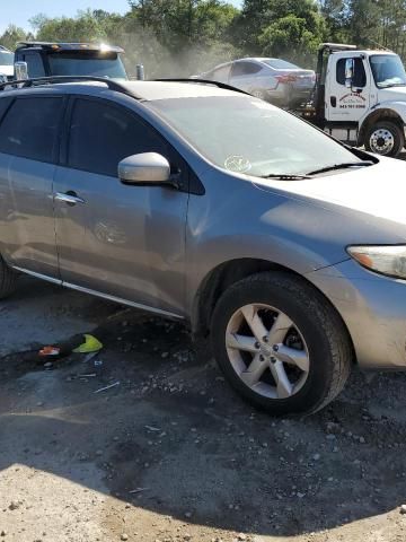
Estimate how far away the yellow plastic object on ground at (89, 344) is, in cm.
408.2
